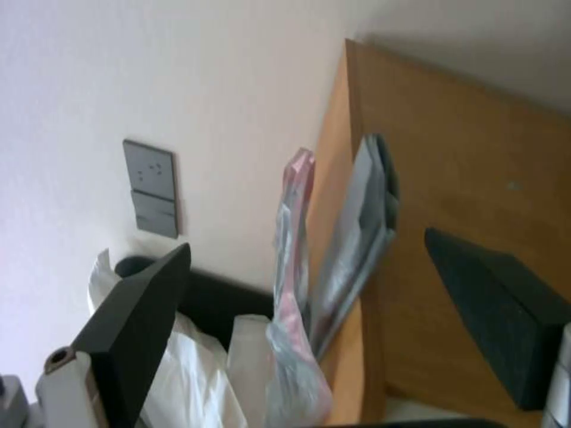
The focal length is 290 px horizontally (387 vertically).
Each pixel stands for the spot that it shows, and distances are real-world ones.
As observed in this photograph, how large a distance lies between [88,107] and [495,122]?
584 mm

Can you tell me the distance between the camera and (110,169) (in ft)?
1.772

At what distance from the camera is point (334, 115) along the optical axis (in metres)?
0.347

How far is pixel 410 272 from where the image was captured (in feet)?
0.602

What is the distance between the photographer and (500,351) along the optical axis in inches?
3.24

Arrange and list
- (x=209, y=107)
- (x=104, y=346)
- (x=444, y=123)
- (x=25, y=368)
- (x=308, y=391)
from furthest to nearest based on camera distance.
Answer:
(x=25, y=368), (x=209, y=107), (x=444, y=123), (x=308, y=391), (x=104, y=346)

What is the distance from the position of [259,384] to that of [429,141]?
468 millimetres

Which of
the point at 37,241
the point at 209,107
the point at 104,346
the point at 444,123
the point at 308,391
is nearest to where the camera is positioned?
the point at 104,346

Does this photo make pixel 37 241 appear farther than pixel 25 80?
Yes

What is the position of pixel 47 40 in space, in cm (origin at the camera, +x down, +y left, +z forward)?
(-19.0, 34.8, 41.8)

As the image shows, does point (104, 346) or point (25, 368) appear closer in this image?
point (104, 346)

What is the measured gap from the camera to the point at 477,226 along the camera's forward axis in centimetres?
22.2

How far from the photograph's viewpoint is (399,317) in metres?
0.164

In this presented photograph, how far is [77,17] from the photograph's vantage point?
0.394 meters

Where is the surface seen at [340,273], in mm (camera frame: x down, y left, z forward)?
(25, -30, 162)

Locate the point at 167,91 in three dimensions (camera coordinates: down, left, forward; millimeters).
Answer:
(-141, 182, 441)

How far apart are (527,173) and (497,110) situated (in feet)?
0.286

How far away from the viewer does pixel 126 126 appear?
19.13 inches

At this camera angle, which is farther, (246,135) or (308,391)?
(246,135)

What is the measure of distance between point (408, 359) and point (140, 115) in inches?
18.62

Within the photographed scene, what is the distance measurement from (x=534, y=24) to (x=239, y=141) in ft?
1.311

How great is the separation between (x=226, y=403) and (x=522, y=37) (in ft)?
1.985

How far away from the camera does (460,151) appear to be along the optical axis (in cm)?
27.5
